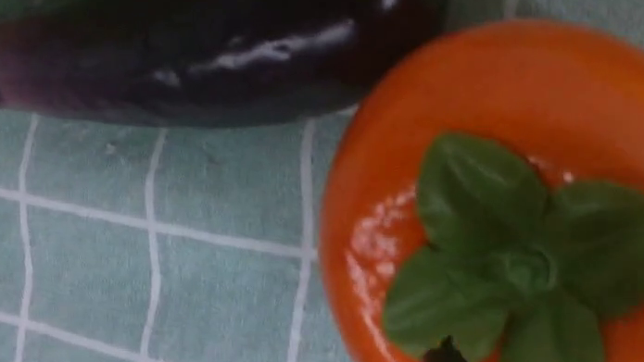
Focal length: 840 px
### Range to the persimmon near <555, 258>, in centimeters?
13.6 cm

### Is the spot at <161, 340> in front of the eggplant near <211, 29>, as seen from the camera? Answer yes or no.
no

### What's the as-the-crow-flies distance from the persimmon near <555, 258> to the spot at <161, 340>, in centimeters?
14.1 cm

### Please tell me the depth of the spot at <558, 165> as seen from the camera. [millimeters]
135 mm

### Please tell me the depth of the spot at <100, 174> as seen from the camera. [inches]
9.9 in

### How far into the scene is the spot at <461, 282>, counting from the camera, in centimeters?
14.4 cm

